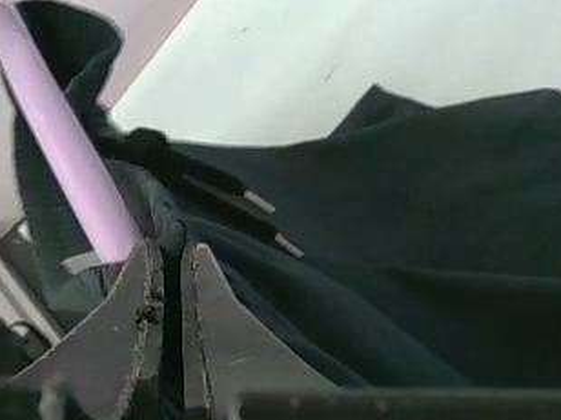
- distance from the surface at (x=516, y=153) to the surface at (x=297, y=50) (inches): 10
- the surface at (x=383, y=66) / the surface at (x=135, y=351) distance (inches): 23
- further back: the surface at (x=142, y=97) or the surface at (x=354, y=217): surface at (x=142, y=97)
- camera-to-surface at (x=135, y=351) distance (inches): 3
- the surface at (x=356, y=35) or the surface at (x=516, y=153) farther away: surface at (x=356, y=35)
